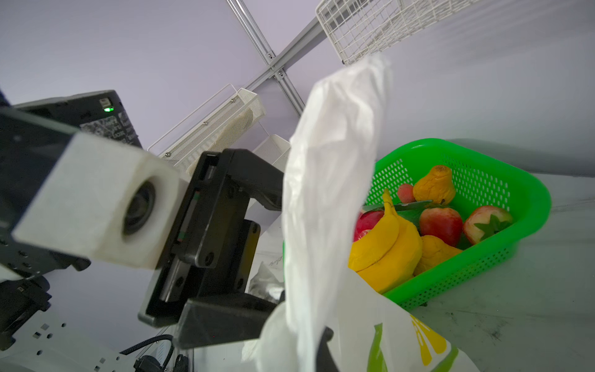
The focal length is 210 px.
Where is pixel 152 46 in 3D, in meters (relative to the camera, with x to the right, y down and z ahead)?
(-0.398, -0.352, 0.588)

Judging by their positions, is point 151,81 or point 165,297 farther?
point 151,81

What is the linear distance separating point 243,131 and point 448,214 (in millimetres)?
520

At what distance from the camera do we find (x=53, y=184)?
5.2 centimetres

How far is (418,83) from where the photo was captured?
418mm

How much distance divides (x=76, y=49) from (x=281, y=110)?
22.29 inches

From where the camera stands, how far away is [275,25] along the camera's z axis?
0.611 m

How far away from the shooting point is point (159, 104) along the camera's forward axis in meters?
0.611

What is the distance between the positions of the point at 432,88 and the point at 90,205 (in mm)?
505

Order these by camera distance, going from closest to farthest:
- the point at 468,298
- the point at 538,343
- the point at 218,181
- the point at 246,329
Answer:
the point at 246,329, the point at 218,181, the point at 538,343, the point at 468,298

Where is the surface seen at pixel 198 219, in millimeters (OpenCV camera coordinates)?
(-55, 22, 120)

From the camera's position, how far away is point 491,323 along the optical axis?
0.842 feet

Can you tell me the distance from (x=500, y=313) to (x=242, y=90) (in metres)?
0.707

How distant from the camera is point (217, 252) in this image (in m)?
0.127

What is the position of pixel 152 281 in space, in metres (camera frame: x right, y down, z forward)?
(-0.078, 0.053, 0.116)

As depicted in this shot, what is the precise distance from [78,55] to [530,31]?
2.926 feet

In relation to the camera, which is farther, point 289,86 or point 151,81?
point 289,86

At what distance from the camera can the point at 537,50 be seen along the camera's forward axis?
0.274 m

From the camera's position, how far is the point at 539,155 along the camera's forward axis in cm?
34.4

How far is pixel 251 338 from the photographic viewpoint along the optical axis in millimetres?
104

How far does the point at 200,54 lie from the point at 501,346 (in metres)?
0.856

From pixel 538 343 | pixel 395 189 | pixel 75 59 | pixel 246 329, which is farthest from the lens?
pixel 75 59
